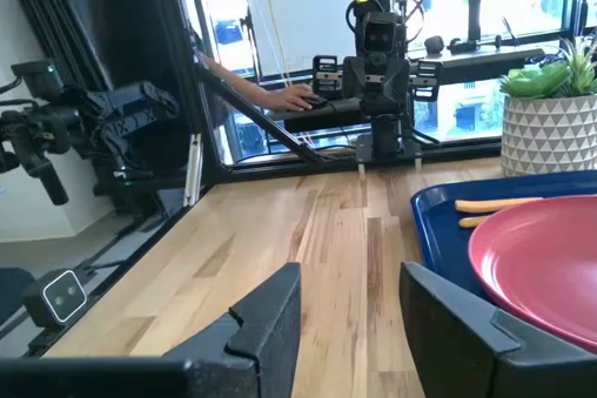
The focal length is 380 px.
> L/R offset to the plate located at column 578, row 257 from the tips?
Maybe 24.4cm to the right.
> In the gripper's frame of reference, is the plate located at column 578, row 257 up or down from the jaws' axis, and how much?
Move 11.6cm down.
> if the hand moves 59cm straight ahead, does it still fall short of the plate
No.
